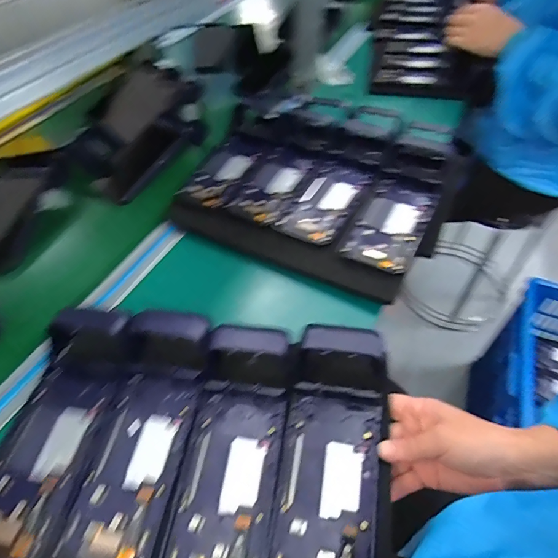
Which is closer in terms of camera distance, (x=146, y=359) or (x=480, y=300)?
(x=146, y=359)

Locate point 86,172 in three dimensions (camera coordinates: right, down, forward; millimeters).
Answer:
(-325, -179, 664)

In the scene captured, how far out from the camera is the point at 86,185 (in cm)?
67.3

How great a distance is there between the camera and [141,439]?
363mm

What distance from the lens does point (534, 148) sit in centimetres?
79.0

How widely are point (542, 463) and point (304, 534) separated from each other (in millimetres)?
197

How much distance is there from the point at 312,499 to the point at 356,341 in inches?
5.45

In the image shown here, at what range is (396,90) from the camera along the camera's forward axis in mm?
885

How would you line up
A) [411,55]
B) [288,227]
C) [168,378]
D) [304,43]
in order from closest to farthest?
1. [168,378]
2. [288,227]
3. [304,43]
4. [411,55]

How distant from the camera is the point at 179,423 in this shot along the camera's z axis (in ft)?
1.218

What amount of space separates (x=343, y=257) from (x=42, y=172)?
50.8 cm

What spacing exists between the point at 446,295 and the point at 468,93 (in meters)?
0.858

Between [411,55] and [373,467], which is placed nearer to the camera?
[373,467]

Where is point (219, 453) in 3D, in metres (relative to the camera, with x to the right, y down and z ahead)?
(-0.055, 0.159, 0.358)

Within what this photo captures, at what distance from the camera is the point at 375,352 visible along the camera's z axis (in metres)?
0.356

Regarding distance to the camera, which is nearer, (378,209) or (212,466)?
(212,466)

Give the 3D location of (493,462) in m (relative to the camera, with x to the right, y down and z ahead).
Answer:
(0.172, 0.147, 0.315)

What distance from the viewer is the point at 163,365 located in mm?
398

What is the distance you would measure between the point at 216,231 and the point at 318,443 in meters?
0.307

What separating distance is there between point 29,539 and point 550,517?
14.81 inches

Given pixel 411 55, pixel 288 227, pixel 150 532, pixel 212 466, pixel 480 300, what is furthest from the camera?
pixel 480 300

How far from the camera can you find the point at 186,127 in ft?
2.123

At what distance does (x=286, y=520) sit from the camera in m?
0.318
